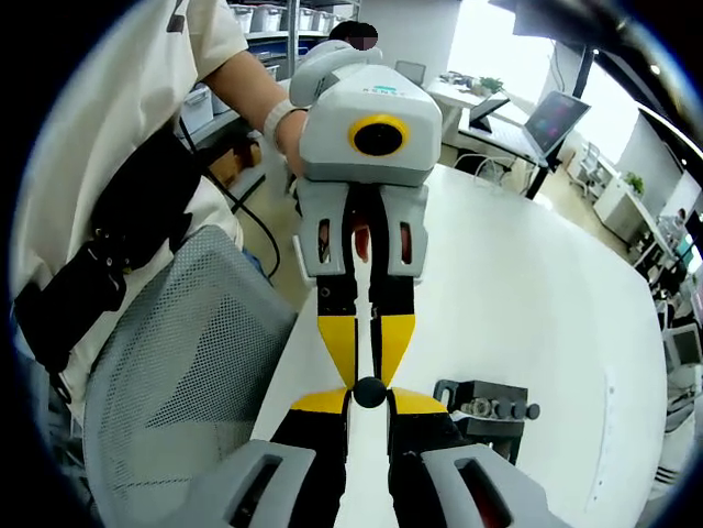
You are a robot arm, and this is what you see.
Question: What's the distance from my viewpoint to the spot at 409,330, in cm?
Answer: 13.3 centimetres

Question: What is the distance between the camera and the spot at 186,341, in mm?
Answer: 180 millimetres

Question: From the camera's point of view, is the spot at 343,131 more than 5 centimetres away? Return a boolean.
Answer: true

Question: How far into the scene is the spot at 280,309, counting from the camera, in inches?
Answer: 10.8 inches

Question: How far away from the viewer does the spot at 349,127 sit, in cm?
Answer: 9.0 centimetres

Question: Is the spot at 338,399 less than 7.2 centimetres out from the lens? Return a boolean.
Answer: false

